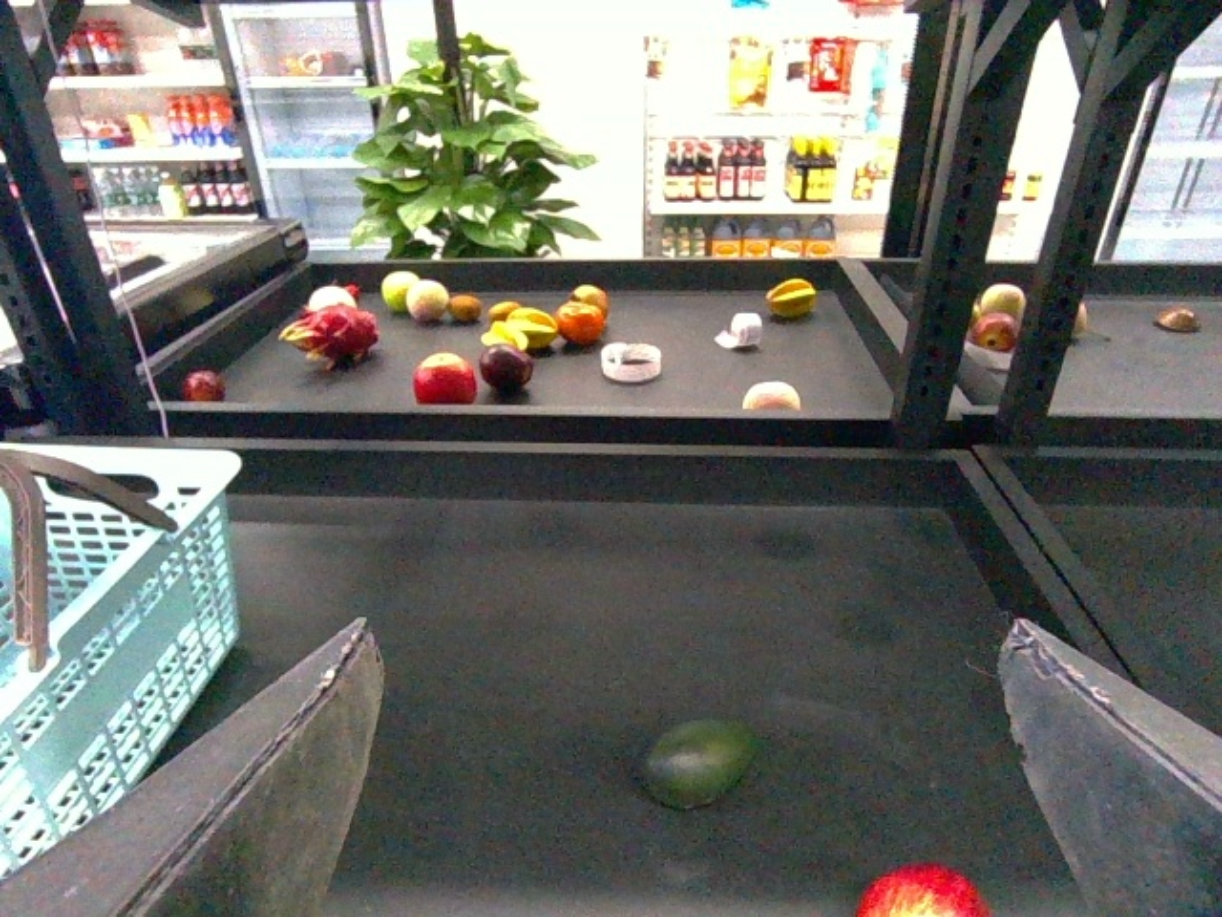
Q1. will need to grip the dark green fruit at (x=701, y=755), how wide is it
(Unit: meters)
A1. Approx. 0.056 meters

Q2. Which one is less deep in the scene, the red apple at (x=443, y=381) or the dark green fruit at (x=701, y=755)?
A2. The dark green fruit

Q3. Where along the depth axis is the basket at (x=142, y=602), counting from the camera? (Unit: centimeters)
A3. Approx. 54.7 centimeters

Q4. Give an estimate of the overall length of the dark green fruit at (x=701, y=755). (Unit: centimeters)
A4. Approx. 8.8 centimeters

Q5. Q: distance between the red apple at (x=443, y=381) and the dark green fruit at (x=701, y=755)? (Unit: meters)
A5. Approx. 0.714 meters

